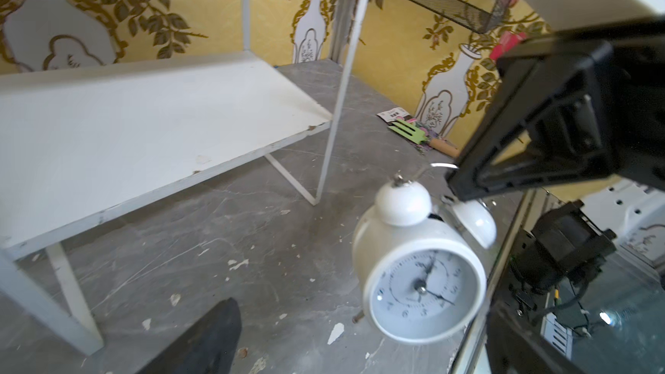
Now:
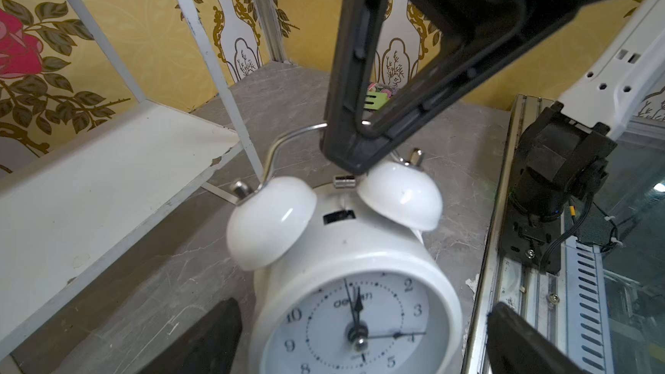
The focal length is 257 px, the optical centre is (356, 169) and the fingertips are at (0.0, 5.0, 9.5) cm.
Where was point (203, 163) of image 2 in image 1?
[301, 126]
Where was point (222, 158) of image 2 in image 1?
[316, 128]
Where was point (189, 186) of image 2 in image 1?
[288, 139]
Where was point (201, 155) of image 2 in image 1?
[299, 118]
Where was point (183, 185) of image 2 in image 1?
[284, 136]
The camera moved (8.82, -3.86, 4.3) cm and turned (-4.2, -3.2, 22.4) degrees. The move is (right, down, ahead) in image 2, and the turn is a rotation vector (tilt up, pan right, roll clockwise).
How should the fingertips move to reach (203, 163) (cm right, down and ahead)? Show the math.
Same point in image 1: (301, 126)
Lens distortion: small
Without the rotation = (301, 126) rotated by (4.2, 3.2, -22.4) degrees = (299, 129)
Shift in x = 299 - 203 = 96 px
Pixels from centre = 299 - 356 = -57 px
Depth = (focal length * move right - pixels from centre * move ahead) / shift = (257 * 8.82 - (-57) * 4.3) / 96 = (2266.74 - (-245.1)) / 96 = 2511.84 / 96 = 26.2 cm
Right of the camera = (x - centre x) * depth / focal length = (203 - 356) * 26.2 / 257 = -15.6 cm
Down from the camera = (y - centre y) * depth / focal length = (163 - 169) * 26.2 / 257 = -0.6 cm
Offset = (right, down, depth) - fingertips = (-15.6, -0.6, 26.2) - (0.0, 5.0, 9.5) = (-15.6, -5.6, 16.7) cm
If I closed now, would that point be between the fingertips? no
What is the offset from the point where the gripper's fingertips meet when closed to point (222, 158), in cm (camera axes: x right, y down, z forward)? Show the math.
Same point in image 1: (316, 128)
Lens distortion: small
Without the rotation = (316, 128) rotated by (4.2, 3.2, -22.4) degrees = (314, 125)
Shift in x = 314 - 222 = 92 px
Pixels from centre = 314 - 356 = -42 px
Depth = (focal length * move right - pixels from centre * move ahead) / shift = (257 * 8.82 - (-42) * 4.3) / 92 = (2266.74 - (-180.6)) / 92 = 2447.34 / 92 = 26.6 cm
Right of the camera = (x - centre x) * depth / focal length = (222 - 356) * 26.6 / 257 = -13.9 cm
Down from the camera = (y - centre y) * depth / focal length = (158 - 169) * 26.6 / 257 = -1.1 cm
Offset = (right, down, depth) - fingertips = (-13.9, -1.1, 26.6) - (0.0, 5.0, 9.5) = (-13.9, -6.1, 17.1) cm
If I closed now, would that point be between the fingertips? no
